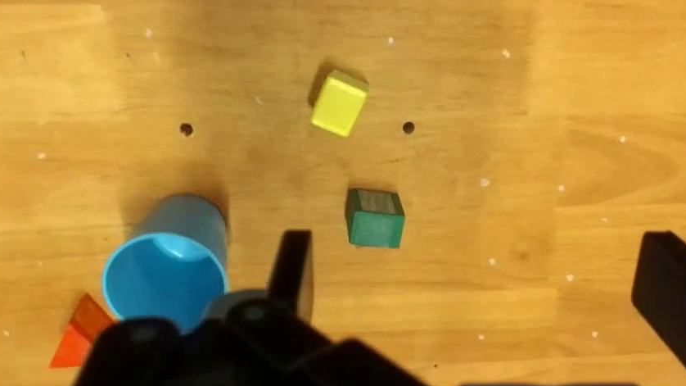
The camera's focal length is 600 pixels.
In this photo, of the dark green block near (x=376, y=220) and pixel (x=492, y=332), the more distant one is pixel (x=492, y=332).
